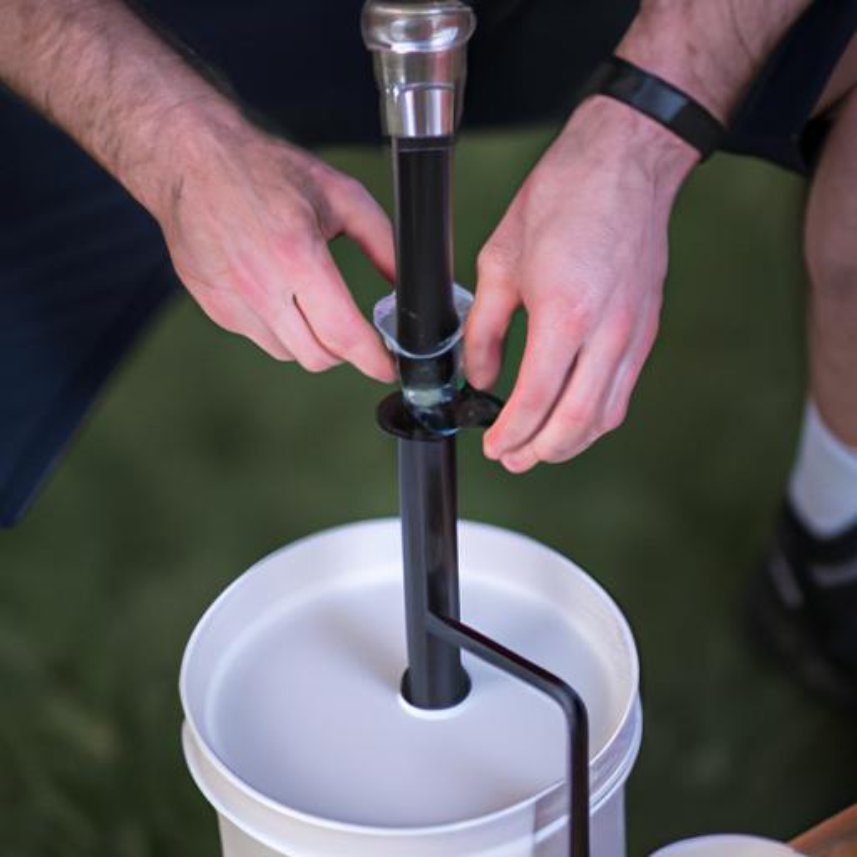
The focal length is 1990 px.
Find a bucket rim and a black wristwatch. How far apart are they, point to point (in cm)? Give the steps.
Bucket rim: at (447, 826), depth ≈ 92.1 cm
Black wristwatch: at (656, 102), depth ≈ 108.0 cm
Offset in the image plane ≈ 37.9 cm
Depth offset = 108.0 − 92.1 = 15.9 cm
Distance = √(offset in the image plane² + depth offset²) = √(37.9² + 15.9²) = 41.1 cm
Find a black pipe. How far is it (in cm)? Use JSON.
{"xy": [429, 384], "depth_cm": 98.9}
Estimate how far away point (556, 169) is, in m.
1.033
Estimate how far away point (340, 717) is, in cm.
104.6
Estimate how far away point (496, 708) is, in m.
1.051
